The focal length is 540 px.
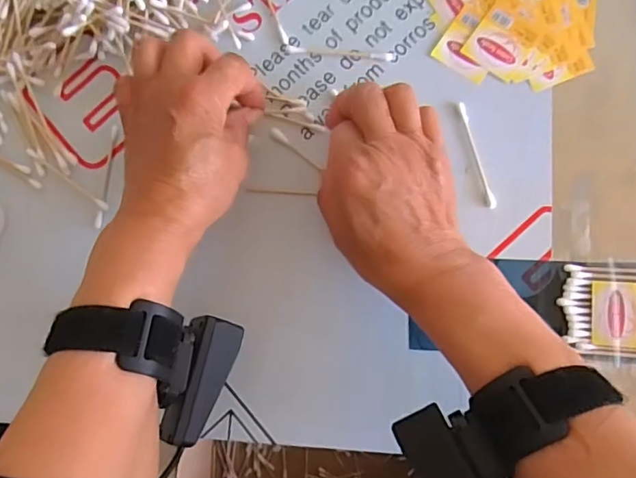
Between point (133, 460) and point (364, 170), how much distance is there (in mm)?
181

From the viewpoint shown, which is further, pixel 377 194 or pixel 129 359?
pixel 377 194

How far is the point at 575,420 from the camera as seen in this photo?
0.773 ft

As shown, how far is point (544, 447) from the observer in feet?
0.77

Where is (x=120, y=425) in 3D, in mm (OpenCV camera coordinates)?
(-87, 82, 239)

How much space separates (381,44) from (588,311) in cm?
22.1

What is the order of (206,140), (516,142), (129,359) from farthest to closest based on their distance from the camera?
(516,142)
(206,140)
(129,359)

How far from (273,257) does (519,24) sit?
0.23 meters

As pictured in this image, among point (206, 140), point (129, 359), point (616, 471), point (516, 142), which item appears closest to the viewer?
point (616, 471)

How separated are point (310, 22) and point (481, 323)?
9.46 inches

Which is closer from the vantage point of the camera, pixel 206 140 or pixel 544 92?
pixel 206 140

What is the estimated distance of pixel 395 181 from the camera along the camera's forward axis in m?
0.30

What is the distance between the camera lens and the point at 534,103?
361mm

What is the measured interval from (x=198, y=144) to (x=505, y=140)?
7.87 inches

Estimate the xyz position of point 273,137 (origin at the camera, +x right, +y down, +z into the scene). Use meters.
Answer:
(-0.031, -0.069, 0.371)

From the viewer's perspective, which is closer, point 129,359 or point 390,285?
point 129,359

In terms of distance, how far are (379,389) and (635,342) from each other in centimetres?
15.8

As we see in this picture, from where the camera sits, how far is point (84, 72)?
0.39 metres

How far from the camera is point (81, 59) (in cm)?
38.9

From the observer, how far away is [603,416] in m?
0.23

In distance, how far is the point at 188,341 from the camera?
0.30m

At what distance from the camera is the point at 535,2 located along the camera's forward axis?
365 mm

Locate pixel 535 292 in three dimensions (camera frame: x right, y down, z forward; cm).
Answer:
(13.8, 3.4, 34.5)
